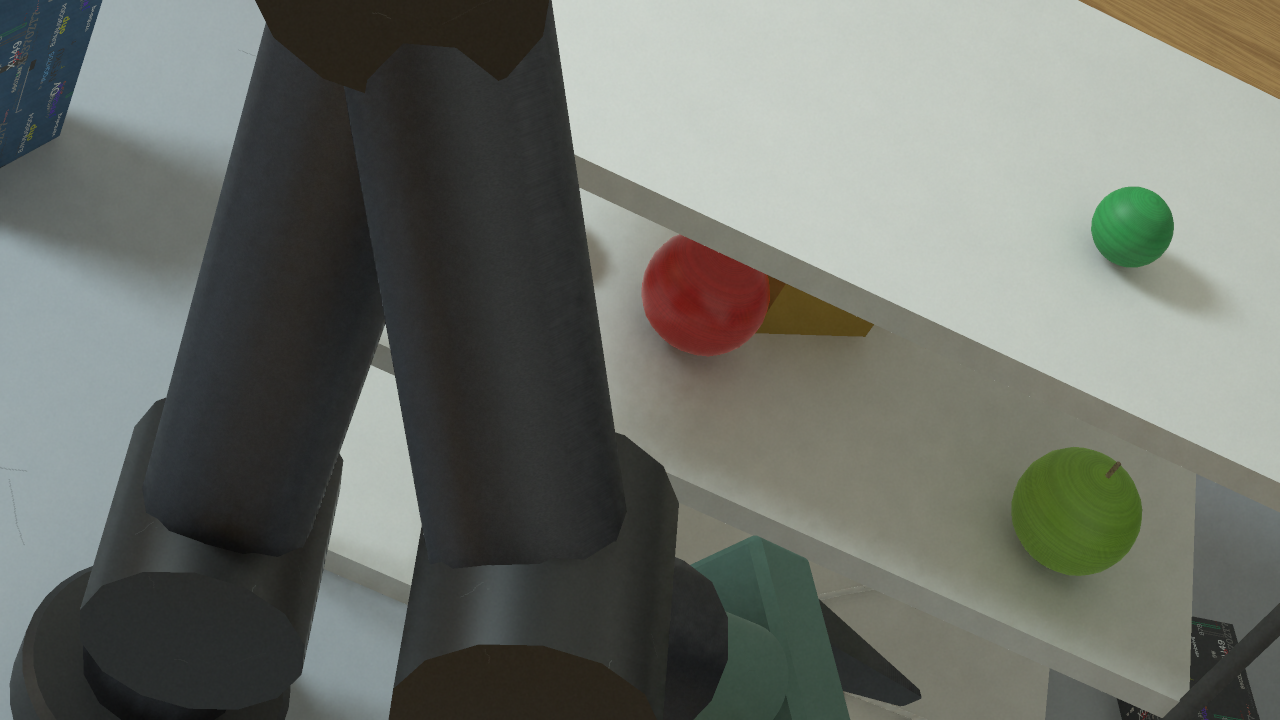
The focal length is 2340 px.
(1) Range to the ball at <1132, 226>?
Solution: about 1026 mm
(2) What's the distance from my viewpoint to the spot at <850, 597>?
Solution: about 1269 mm
(3) Tell me if the spot at <952, 646> is beyond 800 mm from the camera.
Solution: yes
(4) Can you tell if the spot at <343, 553> is closer to the camera than the spot at <442, 675>?
Solution: no
(5) If I'm looking through this camera, how far away is the spot at <1063, 492>?
Solution: about 1091 mm
(6) Please tell me the depth of the spot at <387, 511> as seen from the camera.
Solution: about 1180 mm
(7) Could you tell me how far apart the spot at <343, 553> and the ball at <1132, 226> really are?
Solution: about 413 mm
